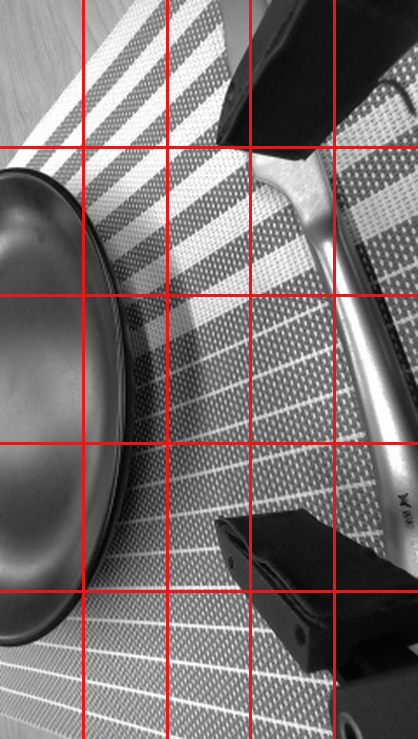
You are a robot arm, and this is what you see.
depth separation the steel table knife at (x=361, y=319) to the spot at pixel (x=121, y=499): 2.2 cm.
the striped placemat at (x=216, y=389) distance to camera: 13.1 cm.
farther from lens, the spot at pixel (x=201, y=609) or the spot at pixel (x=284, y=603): The spot at pixel (x=201, y=609).
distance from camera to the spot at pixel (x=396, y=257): 9.9 cm.
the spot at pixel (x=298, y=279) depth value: 11.5 cm.
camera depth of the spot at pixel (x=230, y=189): 13.1 cm.
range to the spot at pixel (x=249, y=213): 12.6 cm.
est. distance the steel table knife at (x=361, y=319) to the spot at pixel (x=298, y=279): 2.5 cm.
